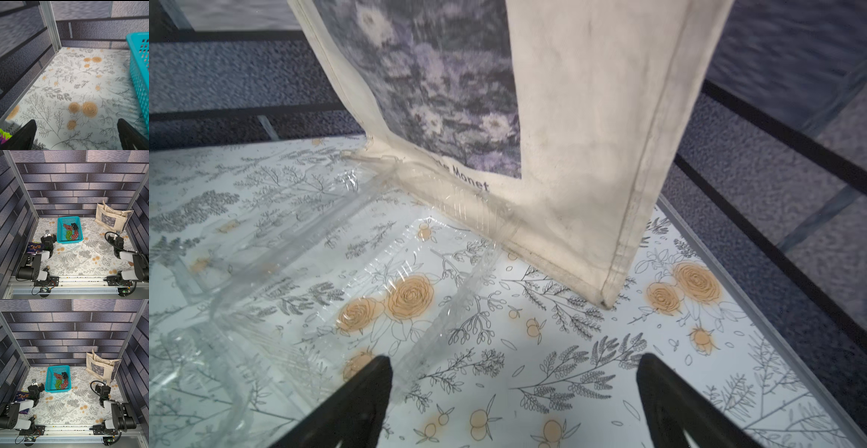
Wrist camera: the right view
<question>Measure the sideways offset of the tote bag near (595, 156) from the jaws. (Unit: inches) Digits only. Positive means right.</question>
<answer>+2.1</answer>
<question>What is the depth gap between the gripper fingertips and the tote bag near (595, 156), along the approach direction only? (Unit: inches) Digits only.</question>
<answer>4.1</answer>
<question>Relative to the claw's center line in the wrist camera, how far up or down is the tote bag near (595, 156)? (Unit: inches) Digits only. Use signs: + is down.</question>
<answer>-2.1</answer>
